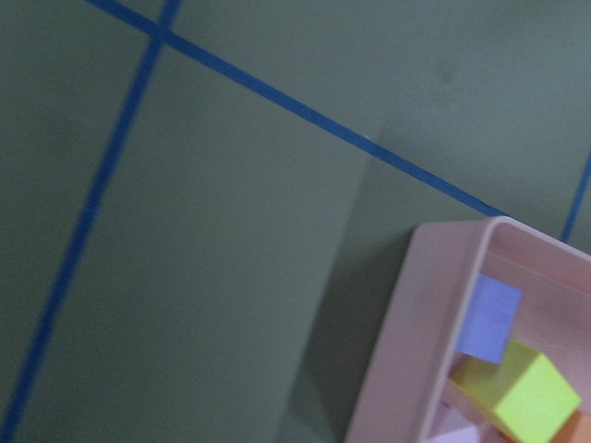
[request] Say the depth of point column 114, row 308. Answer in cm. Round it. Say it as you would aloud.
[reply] thirty-two centimetres
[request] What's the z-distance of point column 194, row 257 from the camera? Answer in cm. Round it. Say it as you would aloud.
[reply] thirty-three centimetres
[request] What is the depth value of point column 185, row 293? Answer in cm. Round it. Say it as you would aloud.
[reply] thirty-three centimetres
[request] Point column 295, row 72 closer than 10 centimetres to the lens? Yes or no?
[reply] no
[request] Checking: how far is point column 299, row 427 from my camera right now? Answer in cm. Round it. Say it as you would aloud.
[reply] thirty-six centimetres
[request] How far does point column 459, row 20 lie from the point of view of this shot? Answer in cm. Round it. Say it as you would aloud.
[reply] thirty-seven centimetres
